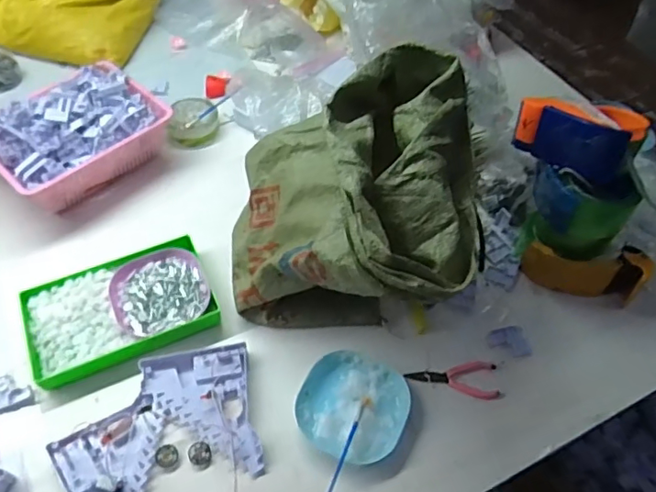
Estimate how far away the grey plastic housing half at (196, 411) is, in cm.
67.8
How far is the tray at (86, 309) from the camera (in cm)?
76.5
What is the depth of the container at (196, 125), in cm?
100.6
